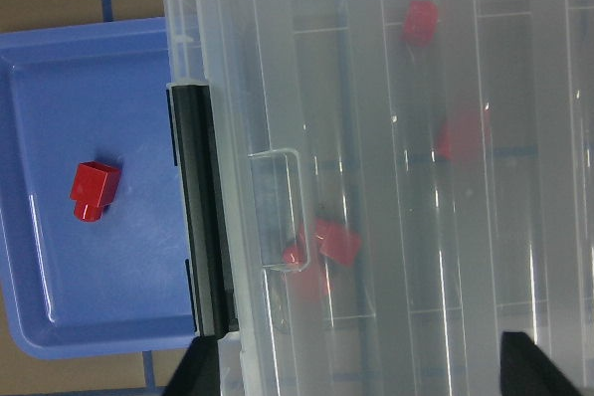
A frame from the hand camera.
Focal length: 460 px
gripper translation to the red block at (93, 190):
left 23.7 cm, up 1.2 cm, forward 29.1 cm
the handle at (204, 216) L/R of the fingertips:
left
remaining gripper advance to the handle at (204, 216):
15.3 cm
